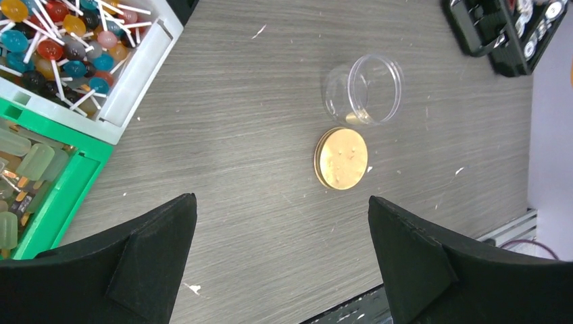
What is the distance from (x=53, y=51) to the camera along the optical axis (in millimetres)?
210

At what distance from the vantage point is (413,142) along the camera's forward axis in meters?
0.473

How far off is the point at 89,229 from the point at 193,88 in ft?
0.540

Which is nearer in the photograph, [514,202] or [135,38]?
[135,38]

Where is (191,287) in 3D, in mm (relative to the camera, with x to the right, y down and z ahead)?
(-103, 134, 316)

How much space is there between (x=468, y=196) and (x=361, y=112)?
1.225 ft

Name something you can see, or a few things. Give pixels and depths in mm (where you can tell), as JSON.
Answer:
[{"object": "lollipop bin", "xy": [68, 55], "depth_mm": 214}, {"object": "cup", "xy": [363, 90]}]

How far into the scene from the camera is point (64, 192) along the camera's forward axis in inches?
8.60

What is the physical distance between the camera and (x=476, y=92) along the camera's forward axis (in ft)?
1.796

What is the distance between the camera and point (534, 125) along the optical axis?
0.678 metres

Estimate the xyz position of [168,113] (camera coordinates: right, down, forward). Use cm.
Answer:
(-11.7, -5.0, 28.8)

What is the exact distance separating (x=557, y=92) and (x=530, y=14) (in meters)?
0.224

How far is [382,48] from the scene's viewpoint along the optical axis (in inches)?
16.53

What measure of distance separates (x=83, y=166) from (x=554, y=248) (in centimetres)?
95.6

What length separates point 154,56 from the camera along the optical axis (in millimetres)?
244

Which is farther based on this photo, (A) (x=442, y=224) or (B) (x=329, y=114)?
(A) (x=442, y=224)

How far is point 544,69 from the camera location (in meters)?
0.650

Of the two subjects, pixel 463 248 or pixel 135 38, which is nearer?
pixel 463 248
